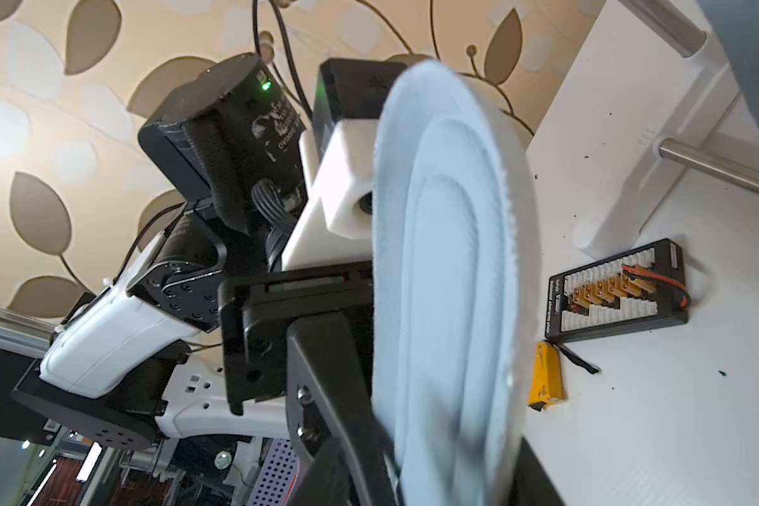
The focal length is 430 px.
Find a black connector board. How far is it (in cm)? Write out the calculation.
Pixel: (606, 301)
Edges: (608, 257), (620, 333)
Size in the image = √((620 - 608)² + (333 - 257)²) = 77 px
Real size ≈ 6.9 cm
Distance from the camera = focal length · real size / size in the image = 430 · 6.9 / 77 = 38.5 cm
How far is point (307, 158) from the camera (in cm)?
14.6
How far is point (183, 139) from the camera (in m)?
0.200
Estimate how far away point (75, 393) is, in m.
0.381
